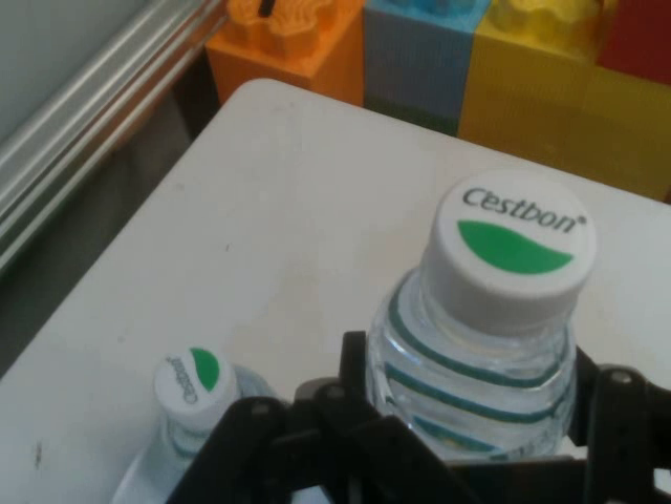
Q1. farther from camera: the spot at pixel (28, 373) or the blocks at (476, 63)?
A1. the blocks at (476, 63)

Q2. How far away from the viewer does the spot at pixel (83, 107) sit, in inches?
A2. 26.5 inches

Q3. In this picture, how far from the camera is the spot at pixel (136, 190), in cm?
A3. 93.6 centimetres

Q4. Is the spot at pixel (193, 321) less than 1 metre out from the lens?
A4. yep

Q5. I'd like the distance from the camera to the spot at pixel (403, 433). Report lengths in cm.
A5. 10.9 centimetres

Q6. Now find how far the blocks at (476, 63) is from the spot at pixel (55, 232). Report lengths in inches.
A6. 22.9 inches

